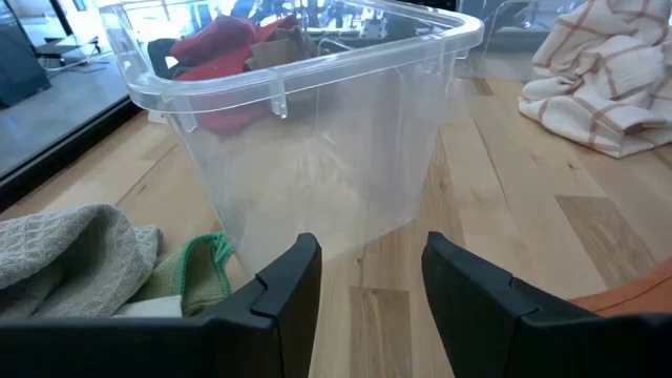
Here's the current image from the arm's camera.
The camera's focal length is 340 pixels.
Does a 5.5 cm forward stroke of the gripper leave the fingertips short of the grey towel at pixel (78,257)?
Yes
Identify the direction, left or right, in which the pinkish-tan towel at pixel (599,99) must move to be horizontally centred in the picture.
Left
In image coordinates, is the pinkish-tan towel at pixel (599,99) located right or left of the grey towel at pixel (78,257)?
Right
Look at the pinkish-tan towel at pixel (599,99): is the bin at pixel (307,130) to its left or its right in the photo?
Left
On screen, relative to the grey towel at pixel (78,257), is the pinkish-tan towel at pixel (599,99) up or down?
Up
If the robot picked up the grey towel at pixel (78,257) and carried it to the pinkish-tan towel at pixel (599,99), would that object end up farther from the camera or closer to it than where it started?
Farther
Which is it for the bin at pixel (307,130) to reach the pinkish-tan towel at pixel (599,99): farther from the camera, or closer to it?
Farther
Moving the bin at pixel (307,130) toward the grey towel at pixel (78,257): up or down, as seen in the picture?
Down
